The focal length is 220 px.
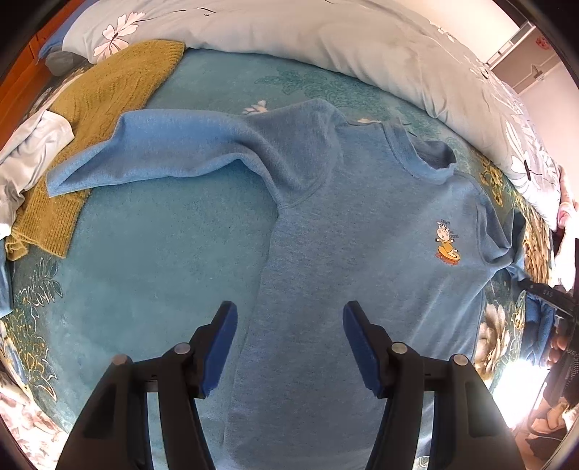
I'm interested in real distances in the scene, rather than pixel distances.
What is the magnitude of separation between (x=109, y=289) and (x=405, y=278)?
0.28 metres

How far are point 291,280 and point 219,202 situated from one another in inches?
3.90

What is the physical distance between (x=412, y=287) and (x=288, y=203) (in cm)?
14.9

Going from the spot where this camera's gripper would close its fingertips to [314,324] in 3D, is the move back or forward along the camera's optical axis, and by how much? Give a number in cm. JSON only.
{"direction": "forward", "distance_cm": 4.7}

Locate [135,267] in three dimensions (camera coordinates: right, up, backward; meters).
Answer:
(-0.139, -0.018, -0.167)

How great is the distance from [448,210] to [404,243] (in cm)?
9.9

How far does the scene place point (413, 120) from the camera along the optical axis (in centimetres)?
26.6

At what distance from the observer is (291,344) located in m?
0.17

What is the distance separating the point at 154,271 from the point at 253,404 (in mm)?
144

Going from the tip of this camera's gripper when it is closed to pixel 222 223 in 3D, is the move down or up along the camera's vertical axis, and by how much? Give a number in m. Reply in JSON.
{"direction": "up", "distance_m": 0.056}

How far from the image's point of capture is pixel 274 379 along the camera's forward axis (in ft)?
0.53

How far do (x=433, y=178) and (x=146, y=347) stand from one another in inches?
14.48

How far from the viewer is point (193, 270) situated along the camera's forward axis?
18.0 cm

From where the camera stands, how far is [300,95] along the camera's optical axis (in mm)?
241

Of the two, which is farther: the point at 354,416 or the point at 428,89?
the point at 428,89

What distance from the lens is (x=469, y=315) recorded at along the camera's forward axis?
19.7 cm

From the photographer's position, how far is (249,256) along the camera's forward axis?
0.633 feet

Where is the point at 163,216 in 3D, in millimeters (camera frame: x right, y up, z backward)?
(-117, 29, -184)

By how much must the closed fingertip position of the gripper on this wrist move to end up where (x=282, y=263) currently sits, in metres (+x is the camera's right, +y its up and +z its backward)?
(-0.005, 0.022, -0.053)

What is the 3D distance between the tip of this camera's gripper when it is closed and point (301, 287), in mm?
53

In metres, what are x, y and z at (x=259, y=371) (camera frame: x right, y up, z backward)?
(-0.024, -0.102, -0.161)

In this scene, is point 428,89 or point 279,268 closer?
point 279,268

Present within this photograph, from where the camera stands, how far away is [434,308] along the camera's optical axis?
7.67 inches

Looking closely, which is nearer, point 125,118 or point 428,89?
point 125,118

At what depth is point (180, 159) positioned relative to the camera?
0.19 m
